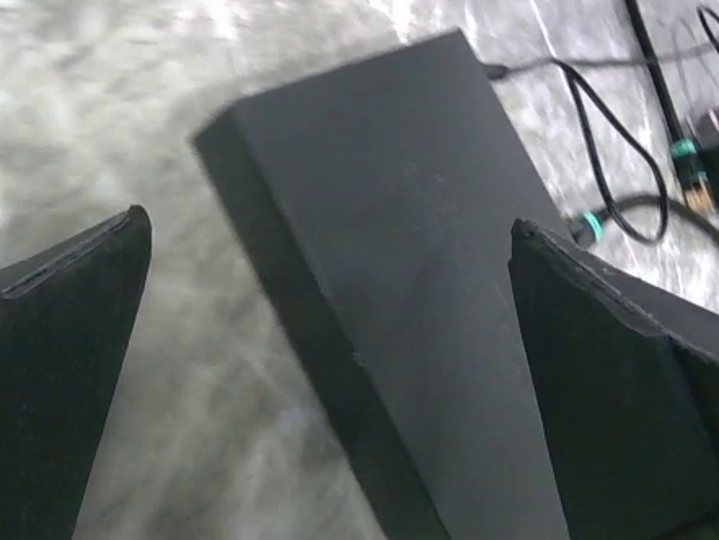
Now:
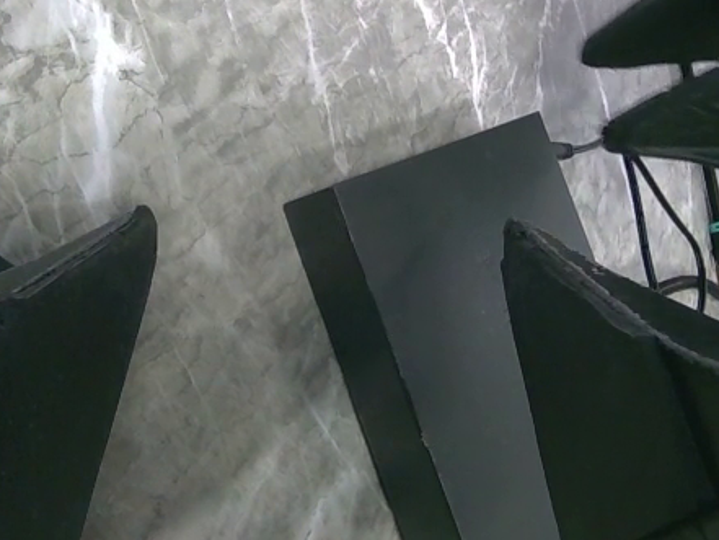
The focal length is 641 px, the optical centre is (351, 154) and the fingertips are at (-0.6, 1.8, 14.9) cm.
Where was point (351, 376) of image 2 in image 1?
[284, 312]
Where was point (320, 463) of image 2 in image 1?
[257, 403]
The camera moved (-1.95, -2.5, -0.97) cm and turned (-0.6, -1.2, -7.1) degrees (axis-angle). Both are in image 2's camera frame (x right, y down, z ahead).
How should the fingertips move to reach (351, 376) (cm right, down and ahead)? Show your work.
Same point in image 1: (284, 312)
Lens distortion: small
Corrected for the turn = (284, 312) rotated by (0.6, 1.2, 7.1) degrees = (279, 296)
Shift in y = 296 - 376 = -80 px
Pixels from centre = 296 - 154 = 142 px
Depth = (focal length * move down - pixels from centre * move ahead) / shift = (641 * (-2.5) - 142 * (-0.97)) / (-80) = (-1602.5 - (-137.74)) / (-80) = -1464.76 / (-80) = 18.3 cm
Right of the camera = (x - centre x) * depth / focal length = (351 - 351) * 18.3 / 641 = 0.0 cm
Down from the camera = (y - centre y) * depth / focal length = (376 - 154) * 18.3 / 641 = 6.3 cm
From the fingertips = (right, down, depth) - fingertips = (0.0, 6.3, 18.3) - (-0.6, 1.8, 14.9) = (0.6, 4.5, 3.4) cm
Between the fingers? no
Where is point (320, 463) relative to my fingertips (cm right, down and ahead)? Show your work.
Same point in image 1: (257, 403)
Lens distortion: small
Corrected for the turn = (257, 403) rotated by (0.6, 1.2, 7.1) degrees = (242, 382)
Shift in y = 382 - 463 = -81 px
Pixels from centre = 382 - 154 = 228 px
Depth = (focal length * move down - pixels from centre * move ahead) / shift = (641 * (-2.5) - 228 * (-0.97)) / (-81) = (-1602.5 - (-221.16)) / (-81) = -1381.34 / (-81) = 17.1 cm
Right of the camera = (x - centre x) * depth / focal length = (320 - 351) * 17.1 / 641 = -0.8 cm
Down from the camera = (y - centre y) * depth / focal length = (463 - 154) * 17.1 / 641 = 8.2 cm
From the fingertips = (right, down, depth) - fingertips = (-0.8, 8.2, 17.1) - (-0.6, 1.8, 14.9) = (-0.2, 6.4, 2.2) cm
Between the fingers? no
